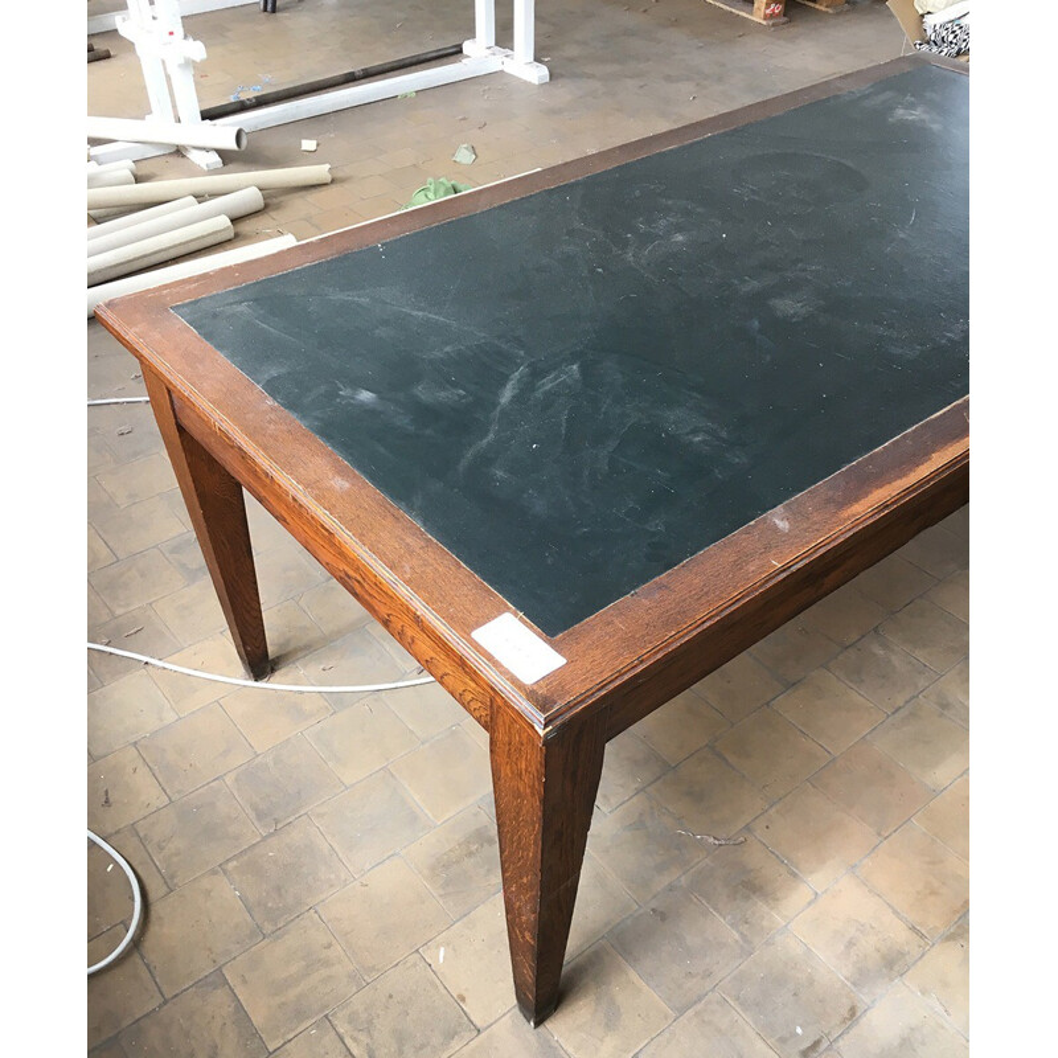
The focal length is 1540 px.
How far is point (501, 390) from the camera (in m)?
3.04
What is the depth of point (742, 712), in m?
3.74
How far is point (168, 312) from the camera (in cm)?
322.8
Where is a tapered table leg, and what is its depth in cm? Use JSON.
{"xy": [542, 843], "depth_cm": 272.4}
